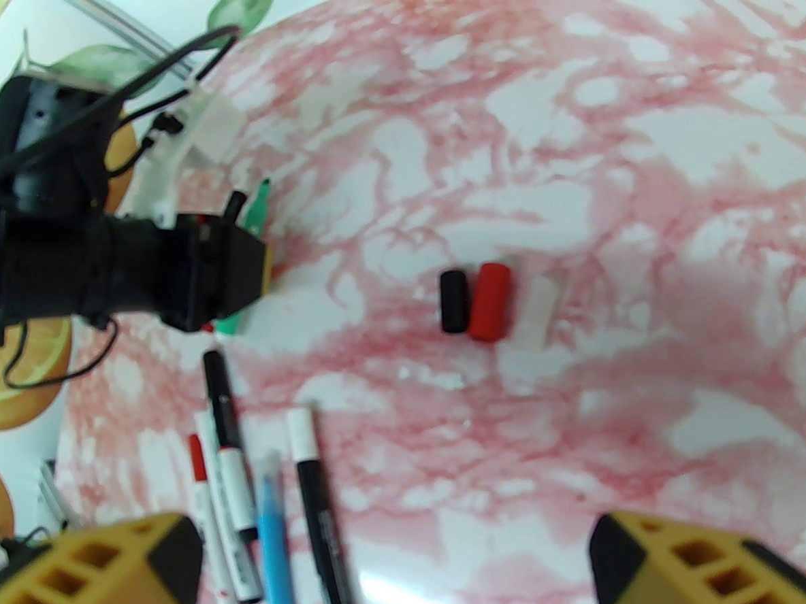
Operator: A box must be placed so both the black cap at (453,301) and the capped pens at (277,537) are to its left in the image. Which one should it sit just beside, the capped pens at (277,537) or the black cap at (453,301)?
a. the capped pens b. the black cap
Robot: b.
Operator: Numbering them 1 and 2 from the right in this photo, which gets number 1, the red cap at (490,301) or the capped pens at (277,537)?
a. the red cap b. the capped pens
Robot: a.
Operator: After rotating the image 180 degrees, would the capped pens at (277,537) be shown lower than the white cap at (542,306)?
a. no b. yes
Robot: a.
